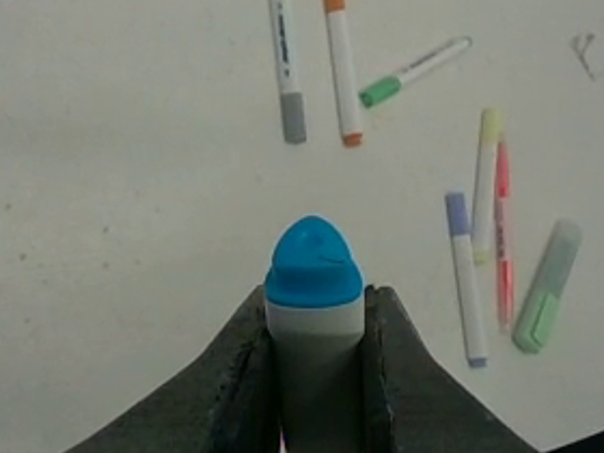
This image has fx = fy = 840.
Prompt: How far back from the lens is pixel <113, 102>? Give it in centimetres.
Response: 46.7 centimetres

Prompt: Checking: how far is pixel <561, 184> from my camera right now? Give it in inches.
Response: 26.8 inches

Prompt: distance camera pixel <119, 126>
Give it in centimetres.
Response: 46.6 centimetres

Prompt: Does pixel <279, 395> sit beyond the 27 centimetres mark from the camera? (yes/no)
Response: no

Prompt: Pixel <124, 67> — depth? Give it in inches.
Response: 18.6 inches

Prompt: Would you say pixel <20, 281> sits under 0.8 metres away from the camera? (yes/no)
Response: yes

